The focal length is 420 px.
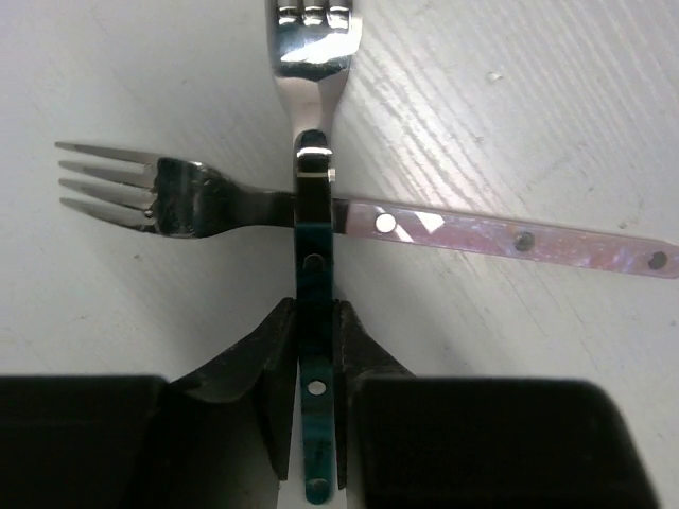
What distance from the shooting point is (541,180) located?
0.447 feet

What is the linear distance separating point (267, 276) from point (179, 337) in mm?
42

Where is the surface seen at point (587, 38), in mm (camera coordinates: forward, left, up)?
(125, -78, 67)

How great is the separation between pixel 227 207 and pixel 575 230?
11.5 centimetres

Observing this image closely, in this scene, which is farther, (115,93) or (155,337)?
(155,337)

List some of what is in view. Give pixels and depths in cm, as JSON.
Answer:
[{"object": "pink fork", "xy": [446, 228], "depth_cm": 13.9}, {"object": "teal fork", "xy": [314, 265], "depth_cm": 12.7}]

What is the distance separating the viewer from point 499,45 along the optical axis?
0.13m

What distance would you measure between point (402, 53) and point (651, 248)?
0.349 ft

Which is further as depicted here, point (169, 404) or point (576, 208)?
point (576, 208)

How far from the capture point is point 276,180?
138 mm

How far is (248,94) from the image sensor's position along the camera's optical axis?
0.13 meters

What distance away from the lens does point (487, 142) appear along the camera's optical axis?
0.13 m

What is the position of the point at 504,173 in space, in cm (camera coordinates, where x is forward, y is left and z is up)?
(13.6, -5.7, 2.8)

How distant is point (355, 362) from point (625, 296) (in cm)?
11.6

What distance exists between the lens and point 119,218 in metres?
0.14

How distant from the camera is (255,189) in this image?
0.447 ft

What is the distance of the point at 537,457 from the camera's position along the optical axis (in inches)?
1.19

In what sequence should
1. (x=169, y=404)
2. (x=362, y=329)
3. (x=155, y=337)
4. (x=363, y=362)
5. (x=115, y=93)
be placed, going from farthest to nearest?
(x=155, y=337), (x=115, y=93), (x=362, y=329), (x=363, y=362), (x=169, y=404)
